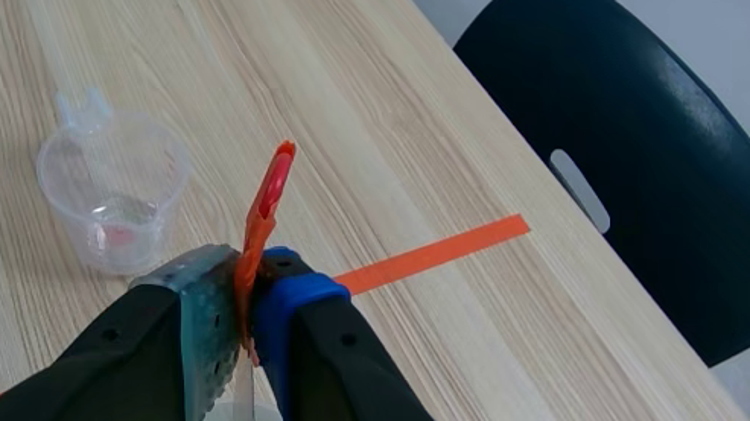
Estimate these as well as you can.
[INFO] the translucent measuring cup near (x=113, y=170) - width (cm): 9.2
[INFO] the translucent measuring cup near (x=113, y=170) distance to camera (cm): 45.6
